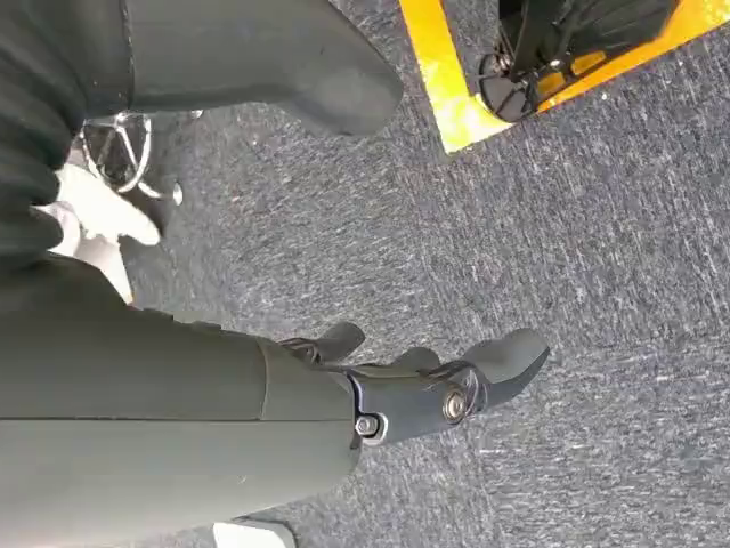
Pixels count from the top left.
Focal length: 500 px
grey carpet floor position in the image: <703, 287>
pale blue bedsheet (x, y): pale blue bedsheet not visible
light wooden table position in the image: light wooden table not visible
